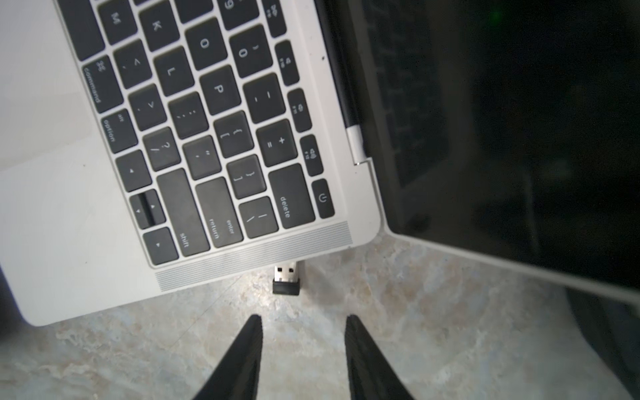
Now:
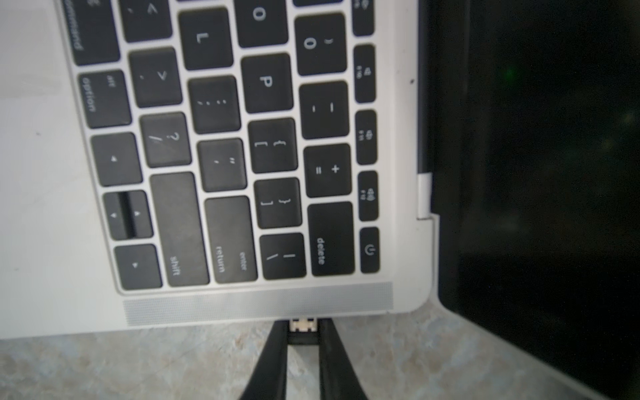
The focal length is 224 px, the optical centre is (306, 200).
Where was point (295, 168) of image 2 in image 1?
[252, 147]
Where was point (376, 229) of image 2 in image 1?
[324, 180]
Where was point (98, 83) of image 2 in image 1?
[113, 121]
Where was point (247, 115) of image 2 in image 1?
[211, 117]
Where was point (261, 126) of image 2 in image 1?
[222, 122]
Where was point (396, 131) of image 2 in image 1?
[319, 100]
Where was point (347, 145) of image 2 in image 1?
[286, 120]
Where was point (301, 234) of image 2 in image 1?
[268, 197]
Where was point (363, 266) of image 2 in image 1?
[321, 212]
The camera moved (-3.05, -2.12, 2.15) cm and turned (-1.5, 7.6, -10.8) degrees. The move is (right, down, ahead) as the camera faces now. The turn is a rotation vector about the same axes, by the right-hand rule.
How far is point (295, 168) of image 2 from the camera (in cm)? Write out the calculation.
Same point in image 1: (252, 147)
Lens distortion: small
Corrected for the turn = (252, 147) rotated by (1.5, -7.6, 10.8) degrees = (231, 126)
Shift in x = 231 − 295 = -64 px
Pixels from centre = 231 − 306 = -75 px
Depth = (focal length × move right − pixels from centre × move ahead) ÷ shift = (224 × (-3.05) − (-75) × 2.15) ÷ (-64) = (-683.2 − (-161.25)) ÷ (-64) = -521.95 ÷ (-64) = 8.2 cm
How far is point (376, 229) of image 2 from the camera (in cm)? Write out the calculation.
Same point in image 1: (324, 180)
Lens distortion: small
Corrected for the turn = (324, 180) rotated by (1.5, -7.6, 10.8) degrees = (298, 175)
Shift in x = 298 − 376 = -78 px
Pixels from centre = 298 − 306 = -8 px
Depth = (focal length × move right − pixels from centre × move ahead) ÷ shift = (224 × (-3.05) − (-8) × 2.15) ÷ (-78) = (-683.2 − (-17.2)) ÷ (-78) = -666 ÷ (-78) = 8.5 cm
